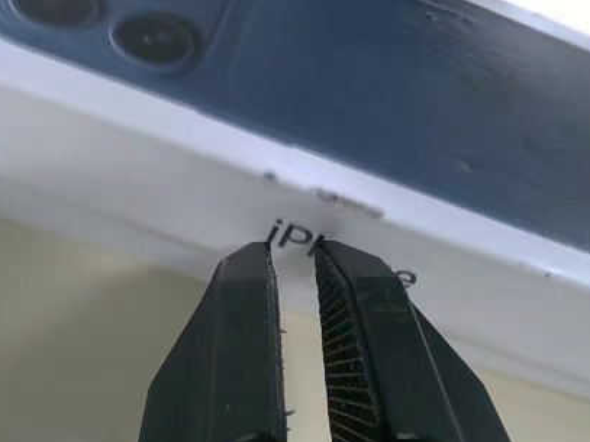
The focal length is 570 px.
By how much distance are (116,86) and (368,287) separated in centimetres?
5.1

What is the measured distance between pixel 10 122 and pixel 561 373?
0.402 ft

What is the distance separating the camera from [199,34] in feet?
0.344

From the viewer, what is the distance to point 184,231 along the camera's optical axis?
0.108m

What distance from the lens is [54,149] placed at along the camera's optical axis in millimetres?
96

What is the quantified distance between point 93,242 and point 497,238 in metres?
0.078

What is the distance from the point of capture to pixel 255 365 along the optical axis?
0.064 m

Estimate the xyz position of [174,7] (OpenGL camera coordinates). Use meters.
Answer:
(-0.023, 0.041, -0.107)

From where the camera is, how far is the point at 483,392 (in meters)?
0.067

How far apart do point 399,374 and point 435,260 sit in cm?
3.9

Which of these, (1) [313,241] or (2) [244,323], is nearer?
(2) [244,323]

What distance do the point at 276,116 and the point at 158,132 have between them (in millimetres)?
21

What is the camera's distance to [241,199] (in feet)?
0.316

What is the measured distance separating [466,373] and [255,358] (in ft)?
0.081

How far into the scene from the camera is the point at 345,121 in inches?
4.04

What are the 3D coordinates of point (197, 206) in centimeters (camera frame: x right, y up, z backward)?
(-1.7, 0.3, -10.1)

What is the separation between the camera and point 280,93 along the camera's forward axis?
0.102 meters

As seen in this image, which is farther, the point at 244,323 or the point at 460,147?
the point at 460,147

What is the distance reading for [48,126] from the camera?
9.1 cm

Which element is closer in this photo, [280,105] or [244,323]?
[244,323]

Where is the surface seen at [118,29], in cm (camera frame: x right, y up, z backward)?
(-3.1, 3.4, -9.8)
